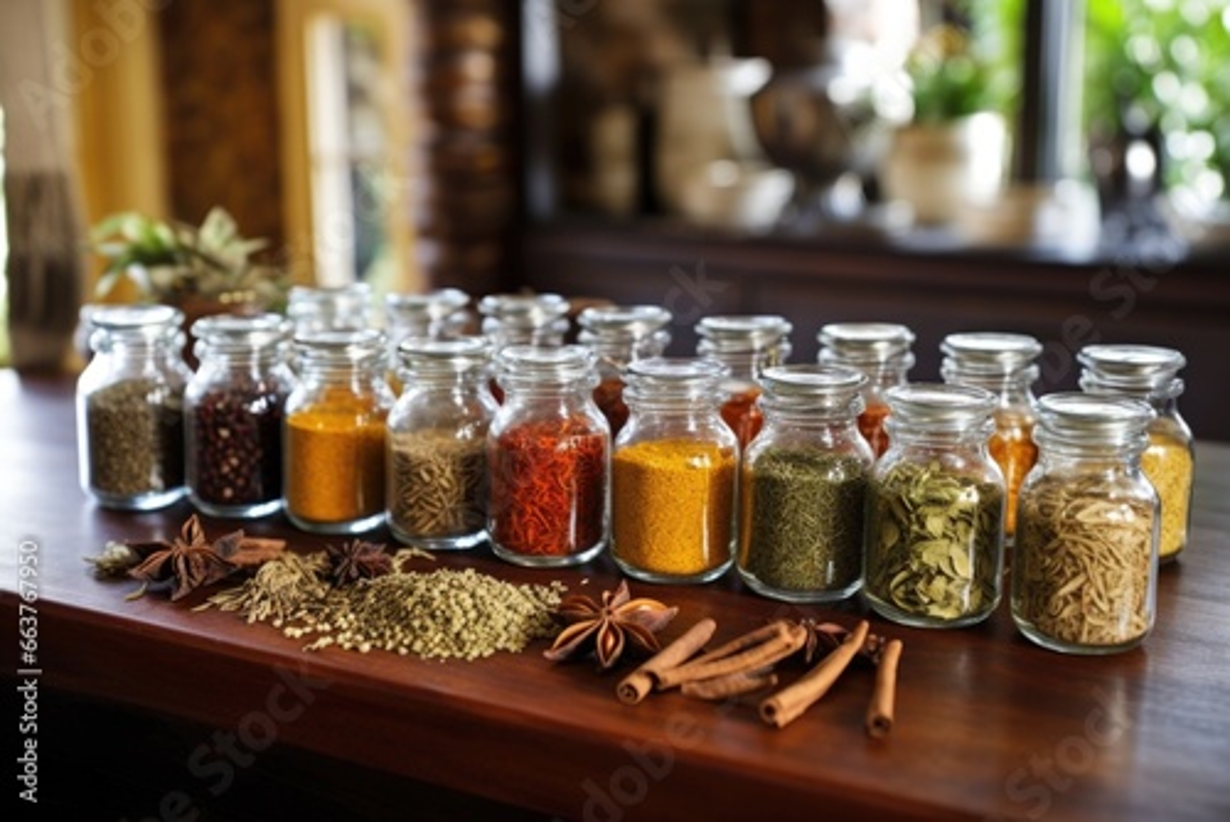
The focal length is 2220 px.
Q: Does the small glass bottle near (1088, 527) measure wider than 0.025 m across? (yes/no)
A: Yes
Q: The length of the small glass bottle near (1088, 527) is what?
A: 0.100 m
Q: Can I get the width of the cinnamon stick near (739, 660)?
A: 0.012 m
Q: From this vantage point, how far off is the cinnamon stick near (739, 660)?
A: 0.835 m
